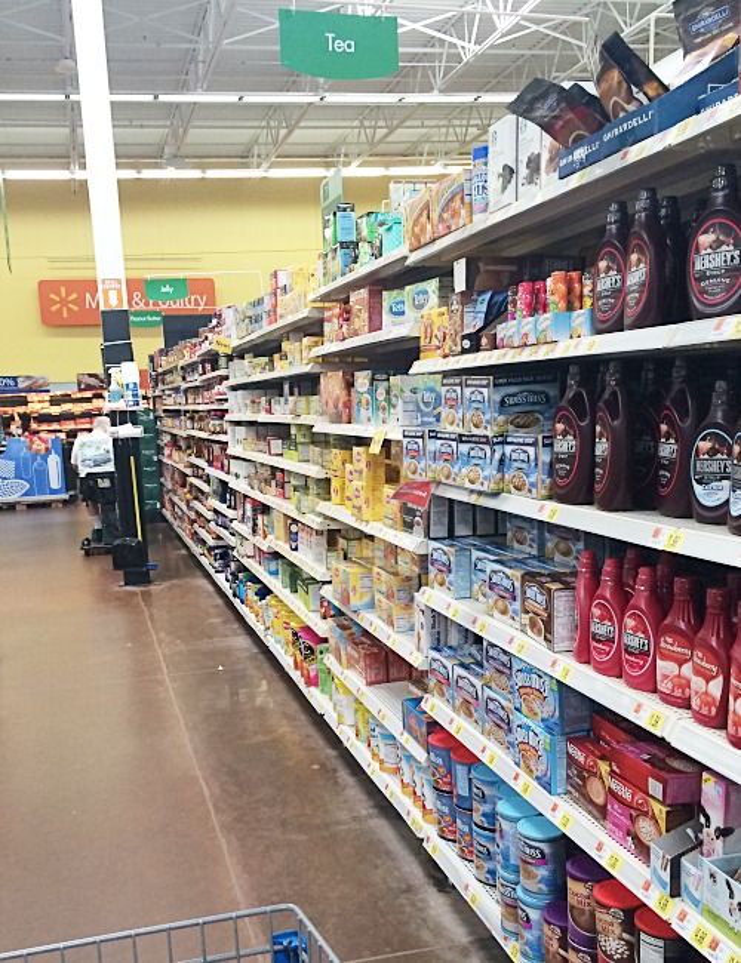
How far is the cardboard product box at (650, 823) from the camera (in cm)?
199.3
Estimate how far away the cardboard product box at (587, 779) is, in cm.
224.0
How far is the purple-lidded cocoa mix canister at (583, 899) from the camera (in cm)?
225.2
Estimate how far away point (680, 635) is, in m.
1.850
